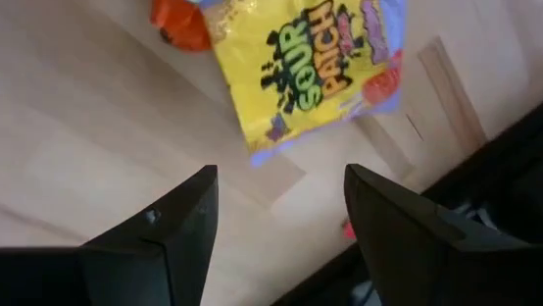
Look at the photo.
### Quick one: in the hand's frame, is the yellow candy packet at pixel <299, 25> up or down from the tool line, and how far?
For the arm to point straight at the yellow candy packet at pixel <299, 25>, its up/down shift in gripper coordinates is 5.0 cm up.

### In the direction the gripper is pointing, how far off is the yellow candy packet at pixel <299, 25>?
The gripper's remaining advance to be level with the yellow candy packet at pixel <299, 25> is 1.6 cm.

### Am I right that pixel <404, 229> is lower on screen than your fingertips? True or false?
True.

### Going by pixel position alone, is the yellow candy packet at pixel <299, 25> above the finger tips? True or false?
True.

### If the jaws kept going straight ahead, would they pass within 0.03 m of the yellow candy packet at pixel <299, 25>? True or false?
False.

